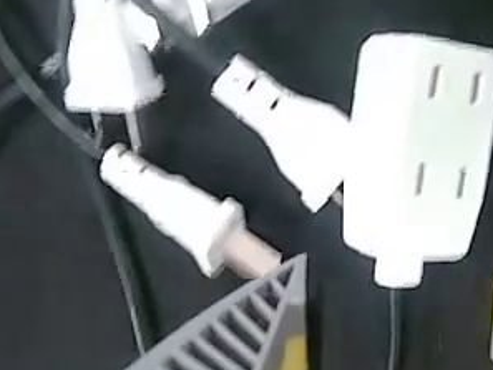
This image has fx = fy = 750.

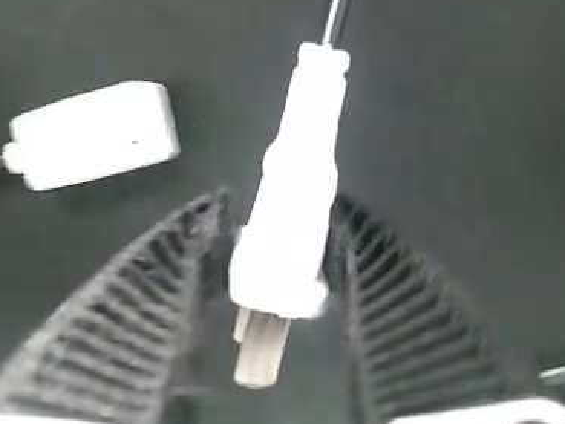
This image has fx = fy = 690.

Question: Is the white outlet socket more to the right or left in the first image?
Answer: right

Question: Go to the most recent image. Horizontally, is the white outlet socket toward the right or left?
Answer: left

